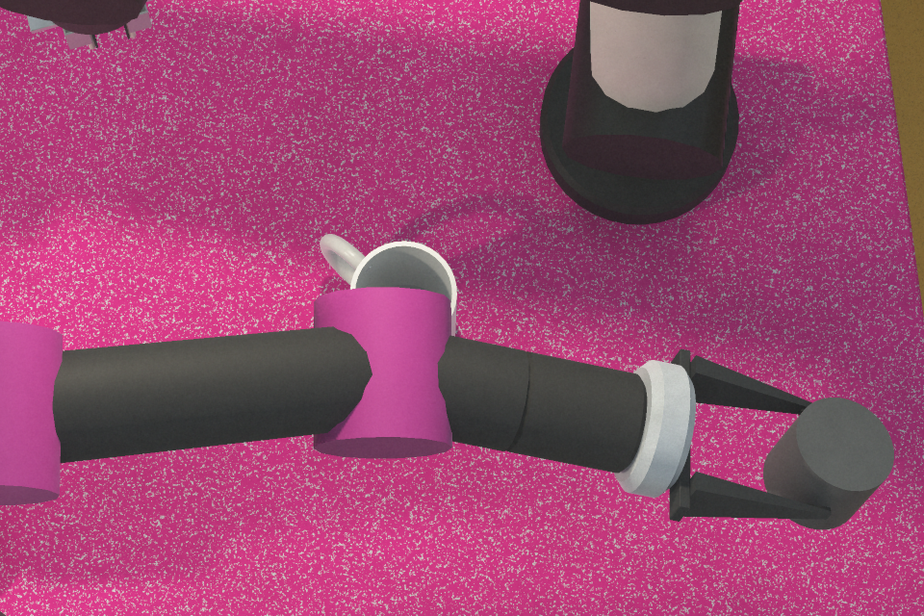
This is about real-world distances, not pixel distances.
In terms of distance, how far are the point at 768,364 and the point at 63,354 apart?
0.626m

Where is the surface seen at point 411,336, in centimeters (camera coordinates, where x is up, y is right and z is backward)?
(-1.4, -2.5, -143.8)

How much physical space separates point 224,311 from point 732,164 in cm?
34.6

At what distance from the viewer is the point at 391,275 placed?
1.821m

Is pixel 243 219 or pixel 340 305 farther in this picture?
pixel 243 219

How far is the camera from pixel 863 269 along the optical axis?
1862mm

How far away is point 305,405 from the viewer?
1411 millimetres

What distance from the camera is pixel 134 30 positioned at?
5.789ft

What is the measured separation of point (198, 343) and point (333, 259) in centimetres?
42.0

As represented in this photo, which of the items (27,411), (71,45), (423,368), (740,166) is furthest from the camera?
(740,166)

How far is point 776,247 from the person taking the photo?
1.864m

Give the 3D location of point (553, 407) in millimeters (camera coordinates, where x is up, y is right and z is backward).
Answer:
(-51, 47, -1459)

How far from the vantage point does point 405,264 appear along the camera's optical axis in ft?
5.886

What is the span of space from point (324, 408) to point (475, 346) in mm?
93

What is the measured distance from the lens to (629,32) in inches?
61.30

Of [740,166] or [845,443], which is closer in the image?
[845,443]

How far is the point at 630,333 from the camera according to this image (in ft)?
6.075
